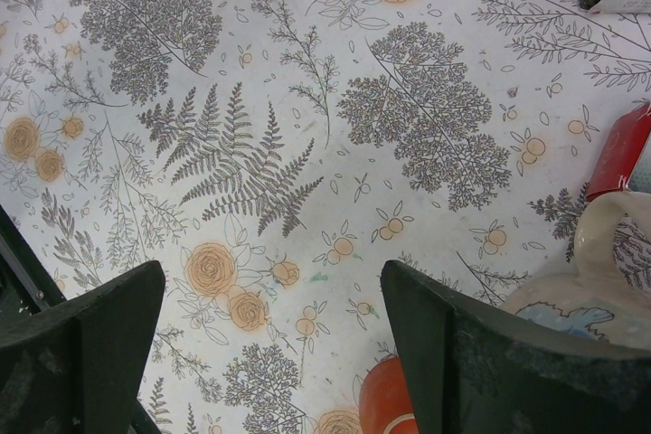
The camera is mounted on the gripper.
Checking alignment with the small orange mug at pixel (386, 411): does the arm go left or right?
The side of the gripper that the small orange mug at pixel (386, 411) is on is the right.
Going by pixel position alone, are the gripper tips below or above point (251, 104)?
In the frame, the gripper tips are below point (251, 104).
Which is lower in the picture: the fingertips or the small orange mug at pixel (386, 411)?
The small orange mug at pixel (386, 411) is lower in the picture.
